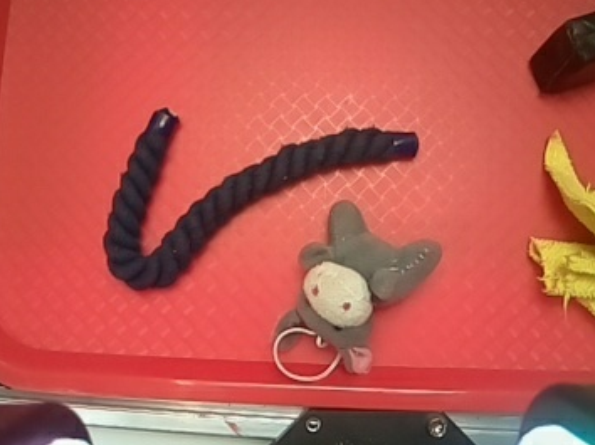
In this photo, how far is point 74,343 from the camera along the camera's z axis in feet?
0.916

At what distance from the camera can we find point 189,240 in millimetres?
275

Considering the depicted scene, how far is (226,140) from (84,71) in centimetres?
8.7

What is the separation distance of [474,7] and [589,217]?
0.418 ft

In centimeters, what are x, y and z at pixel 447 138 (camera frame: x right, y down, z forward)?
(7.9, -4.4, 29.1)

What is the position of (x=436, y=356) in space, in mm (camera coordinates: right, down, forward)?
(69, 67, 274)

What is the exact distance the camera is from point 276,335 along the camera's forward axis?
27.3 cm

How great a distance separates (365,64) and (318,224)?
3.52 inches

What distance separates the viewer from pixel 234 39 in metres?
0.299

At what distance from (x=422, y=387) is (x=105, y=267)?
169mm

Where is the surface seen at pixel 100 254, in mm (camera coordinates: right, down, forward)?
(-102, 16, 285)

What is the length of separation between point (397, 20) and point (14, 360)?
265 mm

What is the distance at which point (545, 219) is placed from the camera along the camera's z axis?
0.284m

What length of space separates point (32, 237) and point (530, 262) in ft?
0.847

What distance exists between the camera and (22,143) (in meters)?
0.293

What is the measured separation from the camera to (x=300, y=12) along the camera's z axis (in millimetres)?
300

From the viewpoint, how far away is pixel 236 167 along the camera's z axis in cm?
29.0

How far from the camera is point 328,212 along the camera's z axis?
285mm
